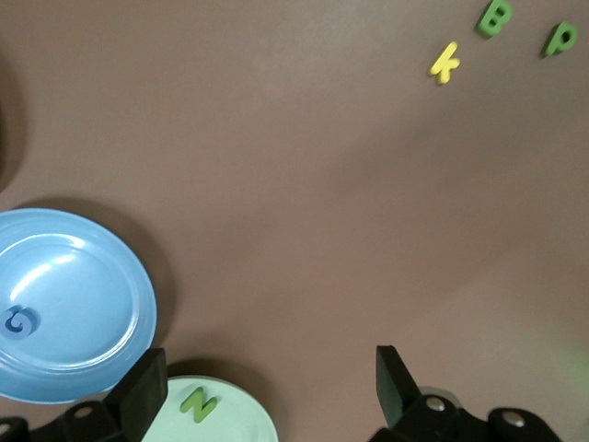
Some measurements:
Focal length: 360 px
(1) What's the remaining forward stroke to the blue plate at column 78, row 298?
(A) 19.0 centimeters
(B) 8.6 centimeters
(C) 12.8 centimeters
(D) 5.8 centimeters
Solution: A
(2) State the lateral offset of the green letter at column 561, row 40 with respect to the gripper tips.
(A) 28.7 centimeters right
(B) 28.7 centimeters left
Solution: A
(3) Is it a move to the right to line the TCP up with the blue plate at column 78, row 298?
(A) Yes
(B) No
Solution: B
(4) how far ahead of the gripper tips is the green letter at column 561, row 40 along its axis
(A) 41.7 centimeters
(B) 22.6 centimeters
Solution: B
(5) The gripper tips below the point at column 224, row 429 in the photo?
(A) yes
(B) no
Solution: B
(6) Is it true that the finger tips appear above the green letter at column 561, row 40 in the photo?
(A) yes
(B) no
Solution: B
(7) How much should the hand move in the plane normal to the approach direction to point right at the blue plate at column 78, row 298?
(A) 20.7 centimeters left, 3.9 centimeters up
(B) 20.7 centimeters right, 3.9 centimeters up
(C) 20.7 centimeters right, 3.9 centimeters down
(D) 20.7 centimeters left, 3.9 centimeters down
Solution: D
